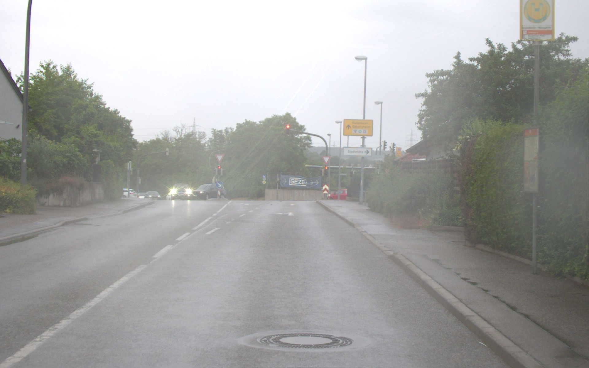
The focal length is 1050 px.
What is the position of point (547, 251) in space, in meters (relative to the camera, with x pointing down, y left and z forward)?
(0.95, -3.41, 14.04)

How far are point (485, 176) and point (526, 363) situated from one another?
10.7 meters

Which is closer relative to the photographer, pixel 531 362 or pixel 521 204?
pixel 531 362

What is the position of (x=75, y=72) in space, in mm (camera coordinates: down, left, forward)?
(-7894, 16059, 77593)

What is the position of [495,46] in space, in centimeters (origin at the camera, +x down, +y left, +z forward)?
(-341, -520, 2690)

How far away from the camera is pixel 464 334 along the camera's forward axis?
31.7 ft

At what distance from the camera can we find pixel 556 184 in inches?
523

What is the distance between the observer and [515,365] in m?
7.97

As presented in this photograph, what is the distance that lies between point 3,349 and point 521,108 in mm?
17545

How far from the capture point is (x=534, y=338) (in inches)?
344

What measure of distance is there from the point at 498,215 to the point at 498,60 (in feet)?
34.2

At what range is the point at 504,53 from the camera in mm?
26901

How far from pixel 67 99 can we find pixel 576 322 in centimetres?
6636

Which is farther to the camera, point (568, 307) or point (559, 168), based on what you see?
point (559, 168)

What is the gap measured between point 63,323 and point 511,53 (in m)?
19.9

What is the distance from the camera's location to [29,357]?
8.40 m

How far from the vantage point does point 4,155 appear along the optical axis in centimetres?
3911

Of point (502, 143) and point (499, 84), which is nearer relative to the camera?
point (502, 143)

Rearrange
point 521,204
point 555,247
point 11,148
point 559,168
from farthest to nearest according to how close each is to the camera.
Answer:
point 11,148, point 521,204, point 555,247, point 559,168

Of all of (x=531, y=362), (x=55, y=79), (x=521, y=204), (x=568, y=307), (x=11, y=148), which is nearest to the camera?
(x=531, y=362)

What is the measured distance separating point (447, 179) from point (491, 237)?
10.8 m

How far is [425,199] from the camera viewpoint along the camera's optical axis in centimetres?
2812

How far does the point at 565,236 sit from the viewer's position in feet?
42.8
